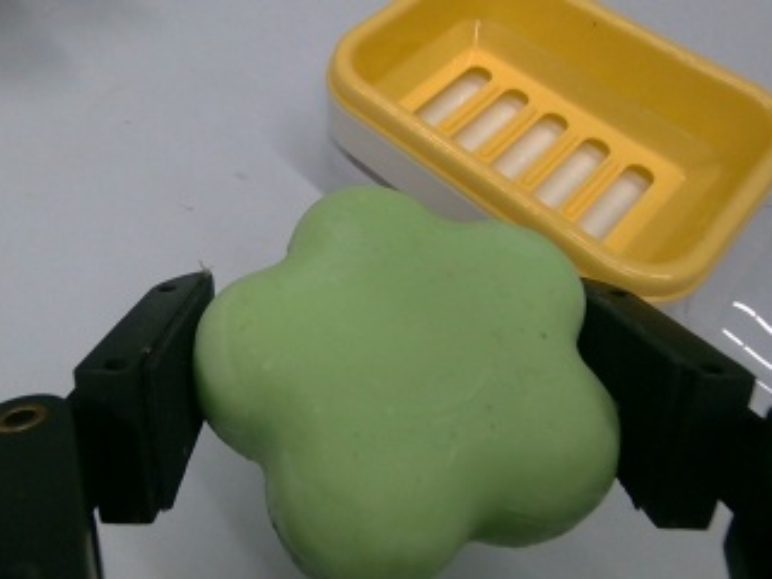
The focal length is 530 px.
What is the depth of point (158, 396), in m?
0.068
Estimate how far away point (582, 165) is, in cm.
18.5
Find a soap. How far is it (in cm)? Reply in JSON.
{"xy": [399, 384], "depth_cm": 6.9}
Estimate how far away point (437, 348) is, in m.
0.072
